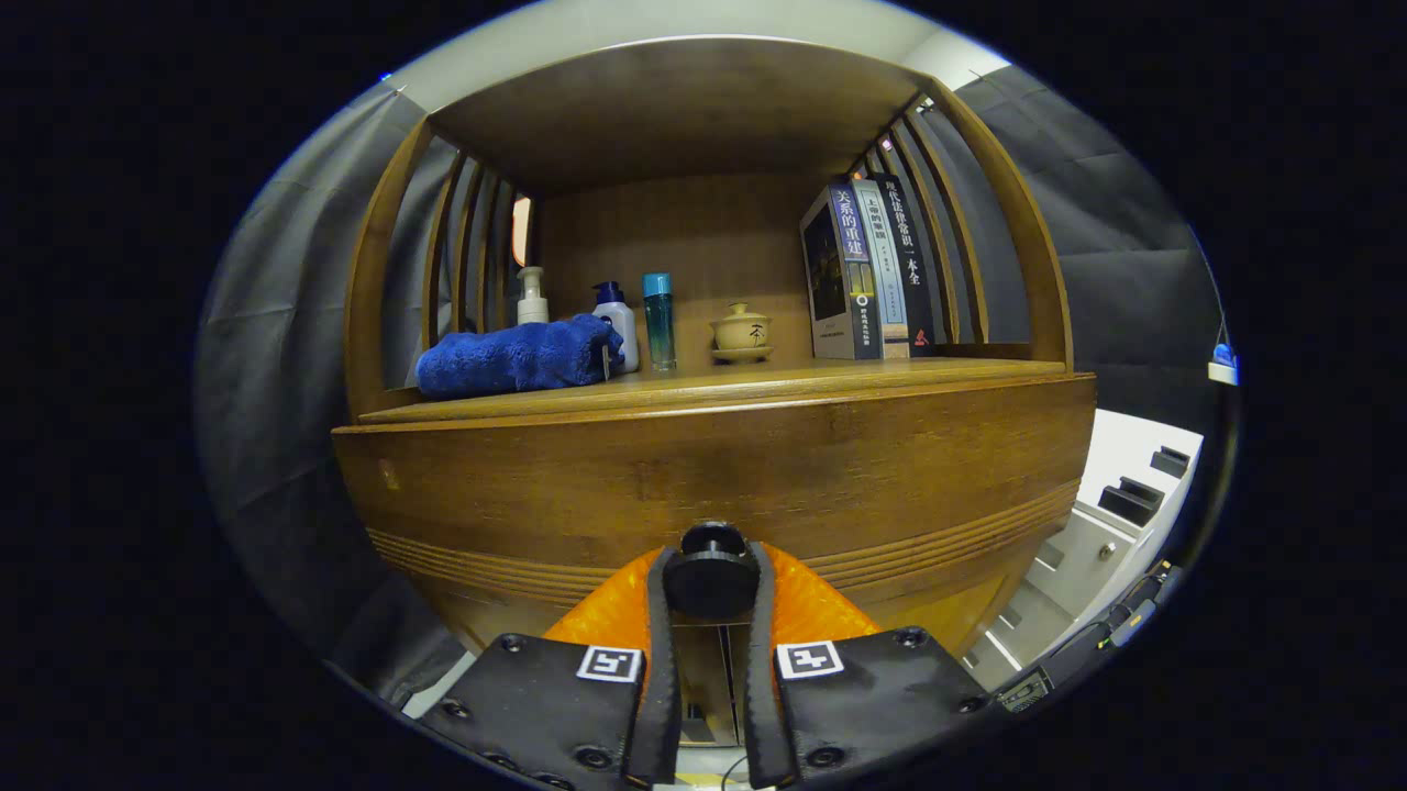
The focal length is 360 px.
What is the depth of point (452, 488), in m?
0.15
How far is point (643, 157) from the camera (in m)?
0.41
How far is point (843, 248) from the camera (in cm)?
33.6
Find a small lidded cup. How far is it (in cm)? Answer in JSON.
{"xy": [742, 330], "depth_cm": 46.8}
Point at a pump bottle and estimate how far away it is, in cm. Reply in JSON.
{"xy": [532, 297], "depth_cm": 44.7}
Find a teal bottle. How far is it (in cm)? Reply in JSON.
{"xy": [660, 321], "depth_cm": 47.4}
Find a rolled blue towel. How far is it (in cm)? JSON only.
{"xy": [517, 356], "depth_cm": 24.5}
